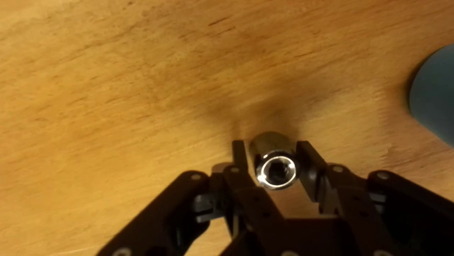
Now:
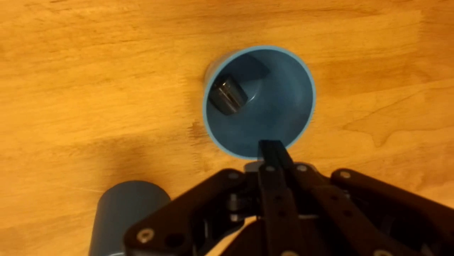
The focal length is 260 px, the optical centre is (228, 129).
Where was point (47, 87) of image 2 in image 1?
[208, 134]
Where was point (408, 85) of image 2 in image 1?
out of view
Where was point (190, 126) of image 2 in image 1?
[385, 154]
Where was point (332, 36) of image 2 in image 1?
out of view
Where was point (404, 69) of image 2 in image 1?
out of view
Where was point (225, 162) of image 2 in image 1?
hidden
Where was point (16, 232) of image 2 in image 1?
out of view
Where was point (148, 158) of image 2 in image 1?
hidden
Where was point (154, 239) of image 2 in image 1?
on the gripper
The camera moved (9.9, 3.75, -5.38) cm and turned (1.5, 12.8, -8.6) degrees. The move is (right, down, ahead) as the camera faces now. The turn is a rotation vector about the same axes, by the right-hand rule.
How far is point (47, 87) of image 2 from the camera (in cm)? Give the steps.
In image 1: (208, 134)
Lens distortion: small
Without the rotation = (208, 134) rotated by (-1.5, -12.8, 8.6) degrees = (147, 134)
Disparity in x = 147 - 47 = 100 px
Pixels from centre = 147 - 228 = -81 px
Depth = (focal length * move right - pixels from centre * move ahead) / disparity = (260 * 9.9 - (-81) * (-5.38)) / 100 = (2574 - 435.78) / 100 = 2138.22 / 100 = 21.4 cm
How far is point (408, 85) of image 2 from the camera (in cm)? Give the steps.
In image 1: out of view, so can't triangulate
Depth by eye ≈ 28.3 cm
